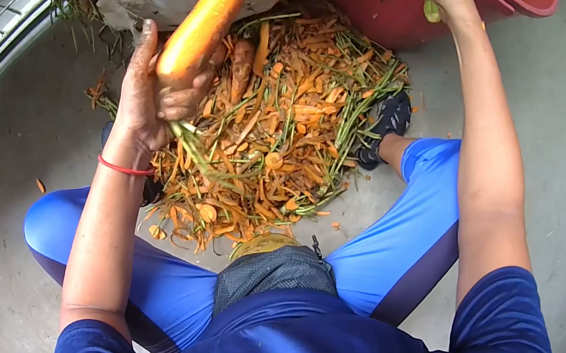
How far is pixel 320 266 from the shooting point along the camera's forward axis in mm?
424

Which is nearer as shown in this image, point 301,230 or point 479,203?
point 479,203

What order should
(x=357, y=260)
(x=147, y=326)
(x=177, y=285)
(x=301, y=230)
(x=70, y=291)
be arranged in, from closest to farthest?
(x=70, y=291) < (x=147, y=326) < (x=177, y=285) < (x=357, y=260) < (x=301, y=230)

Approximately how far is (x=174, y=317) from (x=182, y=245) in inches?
18.78

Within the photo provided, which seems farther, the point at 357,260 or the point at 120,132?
the point at 357,260

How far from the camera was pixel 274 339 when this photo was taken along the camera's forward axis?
0.238 m

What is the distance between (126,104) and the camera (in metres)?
0.245

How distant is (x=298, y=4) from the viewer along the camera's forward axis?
669 mm

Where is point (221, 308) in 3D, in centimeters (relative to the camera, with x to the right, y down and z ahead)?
(-9.0, 20.2, 41.4)

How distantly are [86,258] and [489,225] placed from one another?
42.8cm

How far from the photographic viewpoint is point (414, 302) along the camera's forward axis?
0.402 m

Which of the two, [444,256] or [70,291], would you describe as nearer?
[70,291]

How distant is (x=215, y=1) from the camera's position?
246mm

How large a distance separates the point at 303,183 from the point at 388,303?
409 millimetres

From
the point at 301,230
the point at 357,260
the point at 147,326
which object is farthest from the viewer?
the point at 301,230

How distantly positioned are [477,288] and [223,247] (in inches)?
28.32

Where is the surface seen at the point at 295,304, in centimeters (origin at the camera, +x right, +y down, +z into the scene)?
(2.0, 15.9, 34.8)

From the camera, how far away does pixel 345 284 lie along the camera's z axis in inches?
17.23

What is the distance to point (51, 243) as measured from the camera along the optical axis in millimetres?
276

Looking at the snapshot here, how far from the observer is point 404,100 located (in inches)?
31.12

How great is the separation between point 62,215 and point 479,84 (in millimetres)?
507

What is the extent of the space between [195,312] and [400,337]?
11.67 inches

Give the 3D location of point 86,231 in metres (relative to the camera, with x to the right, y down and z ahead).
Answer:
(-0.203, 0.054, 0.255)
